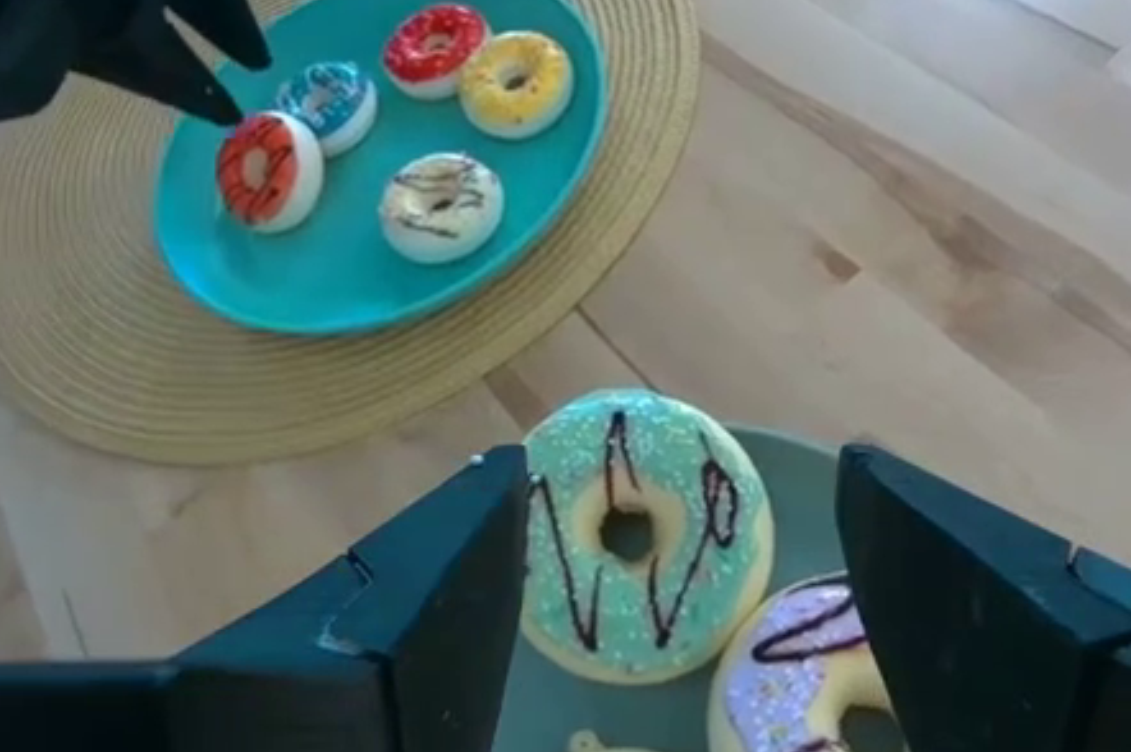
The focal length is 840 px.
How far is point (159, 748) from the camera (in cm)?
3.5
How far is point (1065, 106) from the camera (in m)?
0.319
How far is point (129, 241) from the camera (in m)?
0.383
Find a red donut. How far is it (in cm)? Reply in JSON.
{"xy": [438, 37], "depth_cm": 37.4}
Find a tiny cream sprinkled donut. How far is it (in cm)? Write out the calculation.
Pixel: (518, 72)
Endpoints: (477, 126), (558, 45)
Apparent size = sqrt((558 - 477)^2 + (126 - 45)^2) = 115 px
True size: about 4.9 cm
Distance from the camera = focal length * true size / apparent size = 840 * 4.9 / 115 = 35.8 cm
